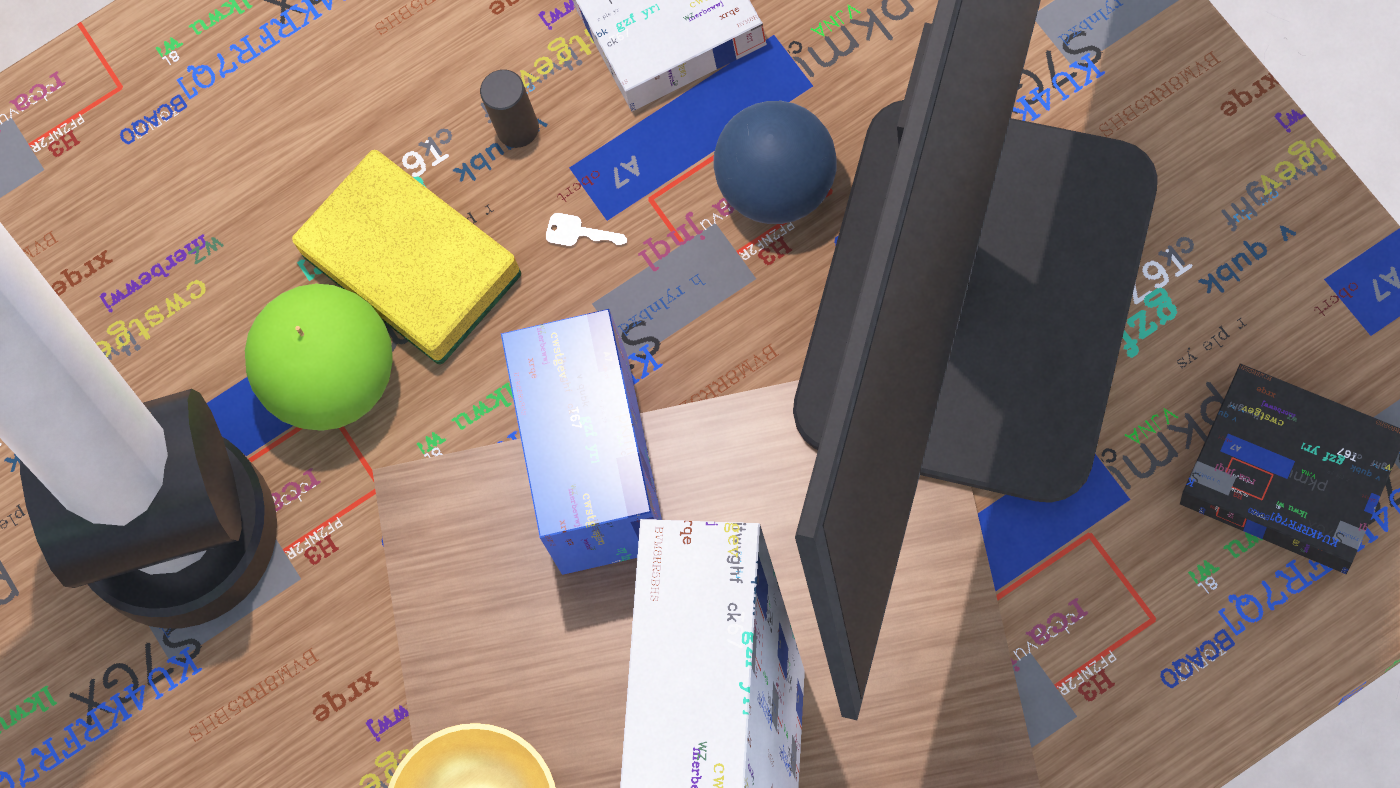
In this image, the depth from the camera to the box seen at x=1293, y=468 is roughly 1.40 metres.
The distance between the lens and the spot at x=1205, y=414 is 1.44 metres.
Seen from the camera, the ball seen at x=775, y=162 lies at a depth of 1.44 metres.
